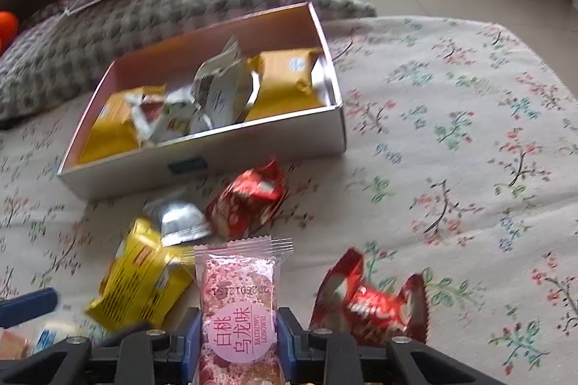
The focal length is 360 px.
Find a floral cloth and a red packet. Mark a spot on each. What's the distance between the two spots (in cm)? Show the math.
Floral cloth: pixel (474, 174), depth ~ 22.7 cm
Red packet: pixel (253, 198), depth ~ 23.0 cm
Offset across the image ~ 16.9 cm
Depth offset = 23.0 - 22.7 = 0.3 cm
Straight-line distance = sqrt(offset across the image**2 + depth offset**2) = sqrt(16.9**2 + 0.3**2) = 16.9 cm
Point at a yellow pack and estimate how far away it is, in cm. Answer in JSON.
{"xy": [148, 276], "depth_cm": 23.2}
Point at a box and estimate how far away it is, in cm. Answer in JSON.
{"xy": [312, 132], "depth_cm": 25.2}
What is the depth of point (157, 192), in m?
0.315
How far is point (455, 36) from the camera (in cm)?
31.7
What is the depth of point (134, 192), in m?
0.321
